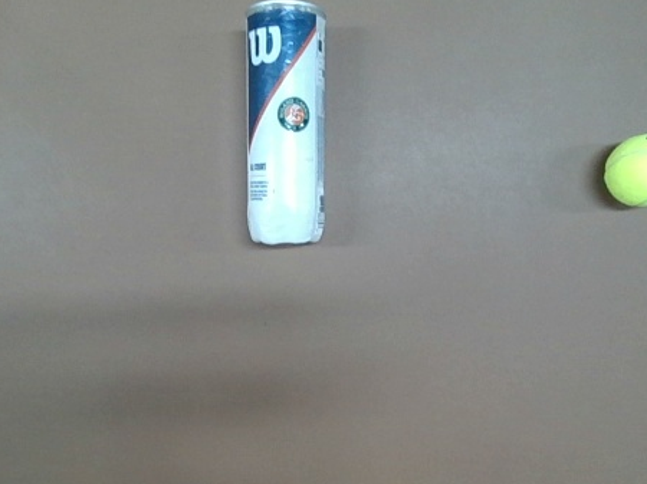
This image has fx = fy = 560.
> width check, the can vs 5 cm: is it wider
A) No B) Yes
B
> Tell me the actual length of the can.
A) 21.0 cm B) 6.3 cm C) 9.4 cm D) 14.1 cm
A
